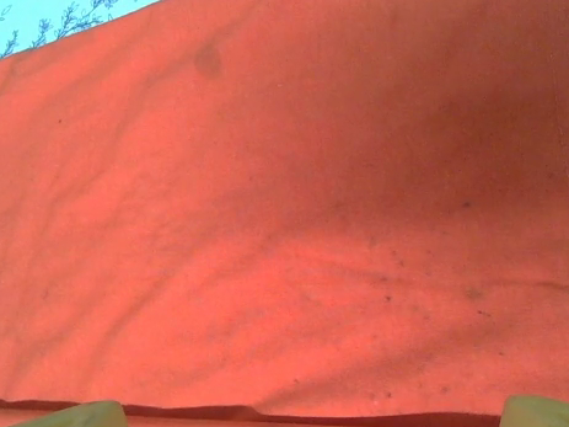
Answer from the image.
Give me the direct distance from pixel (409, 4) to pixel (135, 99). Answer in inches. about 5.6 inches
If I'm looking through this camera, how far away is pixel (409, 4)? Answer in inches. about 7.9 inches
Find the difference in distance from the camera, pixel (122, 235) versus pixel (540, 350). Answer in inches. about 3.3 inches
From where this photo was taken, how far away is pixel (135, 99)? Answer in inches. about 10.0 inches
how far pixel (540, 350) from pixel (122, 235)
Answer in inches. about 7.7 inches
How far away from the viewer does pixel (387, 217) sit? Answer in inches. about 7.6 inches
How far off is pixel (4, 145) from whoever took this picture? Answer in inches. about 11.5 inches
